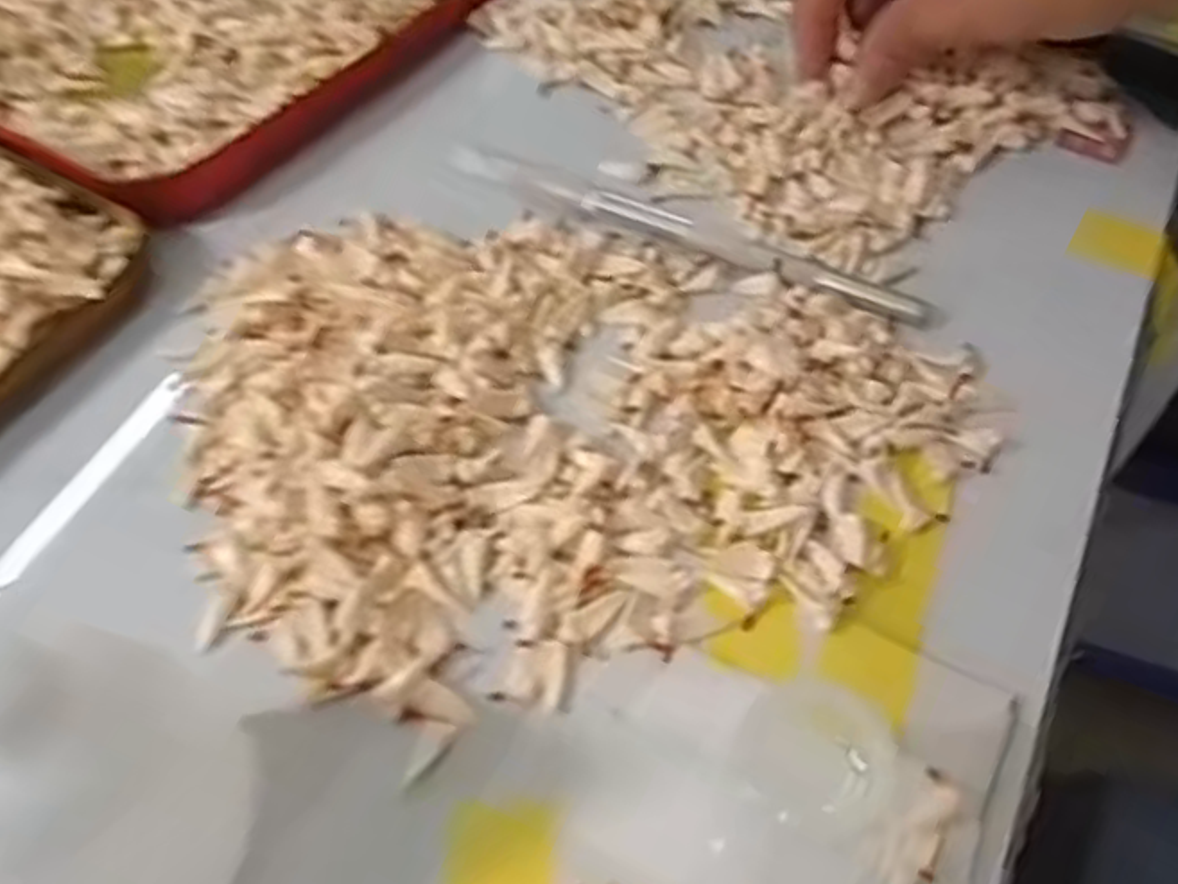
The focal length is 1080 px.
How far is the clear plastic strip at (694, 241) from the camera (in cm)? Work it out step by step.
Endpoints: (455, 158), (933, 313)
Real size ≈ 14.3 cm
Size in the image = √((933 - 455)² + (313 - 158)²) = 503 px
Depth = focal length · real size / size in the image = 1080 · 14.3 / 503 = 30.7 cm
